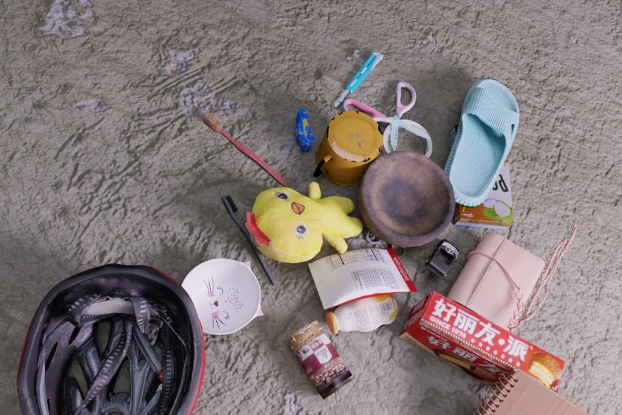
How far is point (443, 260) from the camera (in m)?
1.028
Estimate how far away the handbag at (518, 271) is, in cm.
100.3
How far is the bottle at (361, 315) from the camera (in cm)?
97.8
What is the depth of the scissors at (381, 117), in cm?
113.6
